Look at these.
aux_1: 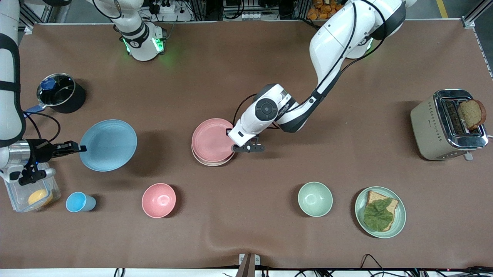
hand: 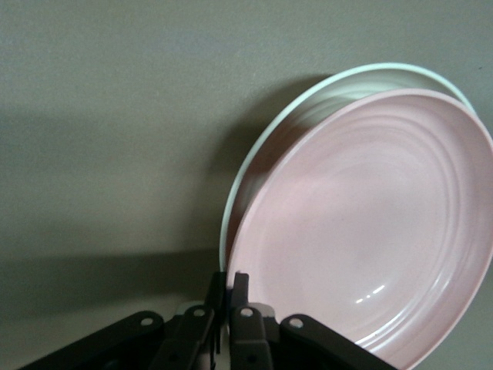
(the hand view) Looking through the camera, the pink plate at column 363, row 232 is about 8 inches away.
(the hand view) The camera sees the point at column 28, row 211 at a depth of 6 inches.
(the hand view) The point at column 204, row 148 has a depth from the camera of 7 inches.
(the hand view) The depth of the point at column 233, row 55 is 6 inches.
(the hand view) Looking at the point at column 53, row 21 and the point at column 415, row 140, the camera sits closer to the point at column 53, row 21.
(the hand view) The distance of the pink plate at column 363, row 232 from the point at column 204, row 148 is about 4 inches.
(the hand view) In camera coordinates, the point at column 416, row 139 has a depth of 7 inches.
